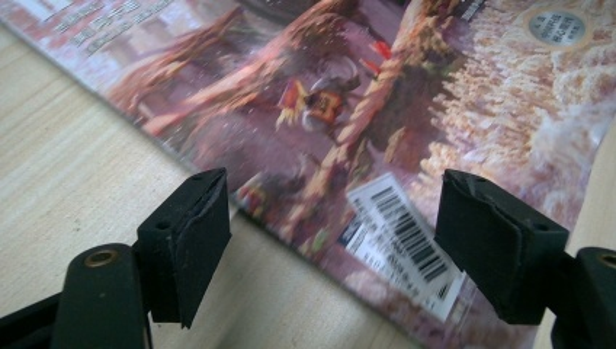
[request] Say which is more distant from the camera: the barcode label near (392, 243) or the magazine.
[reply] the magazine
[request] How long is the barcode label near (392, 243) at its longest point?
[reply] approximately 1.8 inches
